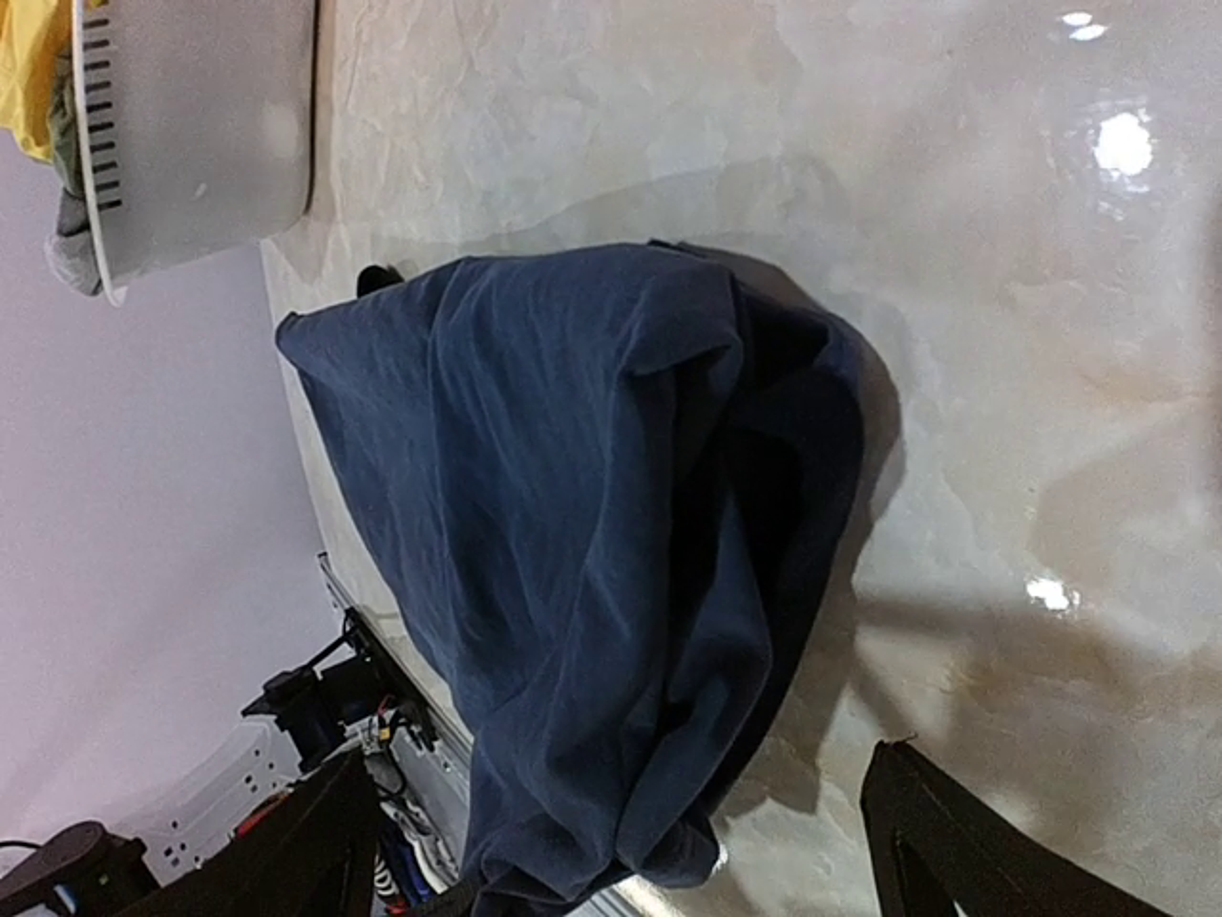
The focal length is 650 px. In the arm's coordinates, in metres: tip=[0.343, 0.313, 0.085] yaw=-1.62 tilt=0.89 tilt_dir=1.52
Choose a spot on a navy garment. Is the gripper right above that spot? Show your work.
Navy garment: at (634, 545)
Spot straight below the gripper: (887, 589)
Error right in the picture ≈ -0.029 m
Error up in the picture ≈ 0.021 m
Picture right, in the arm's axes = (cos(yaw), sin(yaw)) = (cos(-1.62), sin(-1.62)) = (-0.049, -0.999)
Picture up, in the arm's axes = (-sin(yaw), cos(yaw)) = (0.999, -0.049)
Move = error right × picture right + error up × picture up = -0.029 × (-0.049, -0.999) + 0.021 × (0.999, -0.049) = (0.022, 0.028) m
Goal = tip + move = (0.343, 0.313) + (0.022, 0.028) = (0.365, 0.341) m
Length of the move = √(0.022² + 0.028²) = 0.036 m
Lined up (within 0.02 m)? 0.036 ≥ 0.02, so no
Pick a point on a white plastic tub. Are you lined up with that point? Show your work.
White plastic tub: at (193, 86)
Spot straight below the gripper: (887, 589)
Error right in the picture ≈ -0.357 m
Error up in the picture ≈ 0.167 m
Picture right, in the arm's axes = (cos(yaw), sin(yaw)) = (cos(-1.62), sin(-1.62)) = (-0.049, -0.999)
Picture up, in the arm's axes = (-sin(yaw), cos(yaw)) = (0.999, -0.049)
Move = error right × picture right + error up × picture up = -0.357 × (-0.049, -0.999) + 0.167 × (0.999, -0.049) = (0.184, 0.348) m
Goal = tip + move = (0.343, 0.313) + (0.184, 0.348) = (0.527, 0.661) m
Length of the move = √(0.184² + 0.348²) = 0.394 m
Lined up (within 0.02 m)? 0.394 ≥ 0.02, so no
